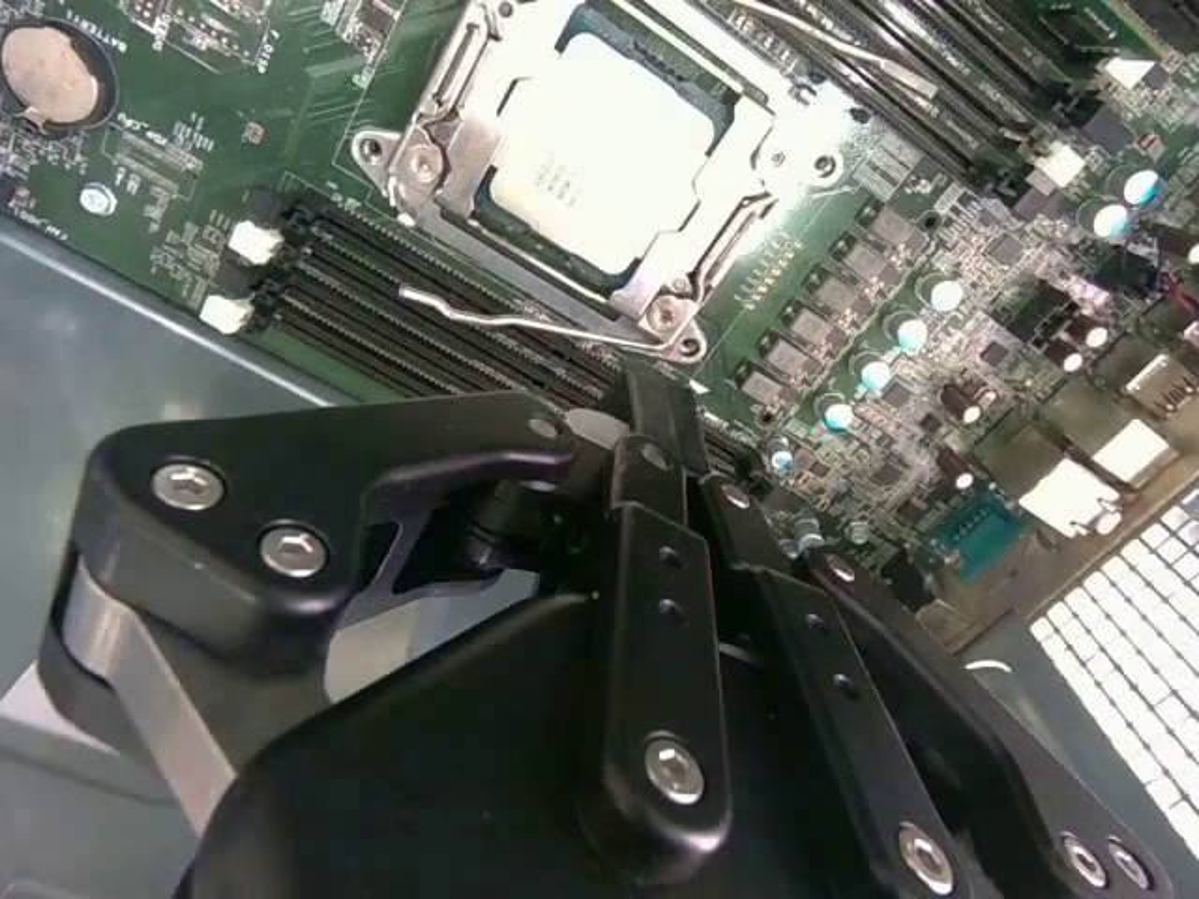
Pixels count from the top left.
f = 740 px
I'd like to know the width of the cpu located at (596, 154). Tell me briefly. Answer: It measures about 48 millimetres.
Guess how far the cpu located at (596, 154) is from the lens. Tell me briefly. Answer: That's 173 millimetres.
Please tell me the depth of the motherboard located at (900, 356) as seen from the camera. Tell me briefly. Answer: Approximately 208 millimetres.
